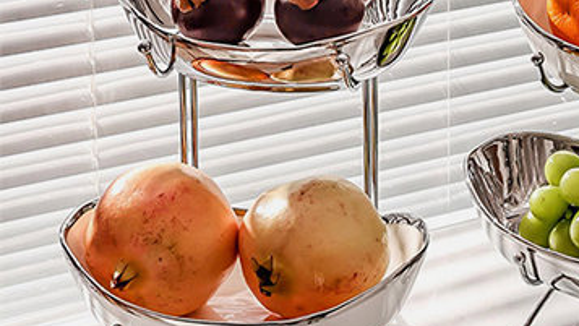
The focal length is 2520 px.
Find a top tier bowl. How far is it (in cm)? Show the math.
Location: (268, 41)
Edges: (135, 31), (411, 38)
Size in pixels = sqrt((411 - 135)^2 + (38 - 31)^2) = 276 px
Real size: about 18.0 cm
Depth = focal length * real size / size in pixels = 2520 * 18.0 / 276 = 164.3 cm
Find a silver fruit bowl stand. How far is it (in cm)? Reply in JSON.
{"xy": [261, 72], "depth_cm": 162.8}
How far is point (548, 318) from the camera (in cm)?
178.7
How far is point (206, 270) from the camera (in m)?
1.60
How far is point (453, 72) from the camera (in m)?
2.13
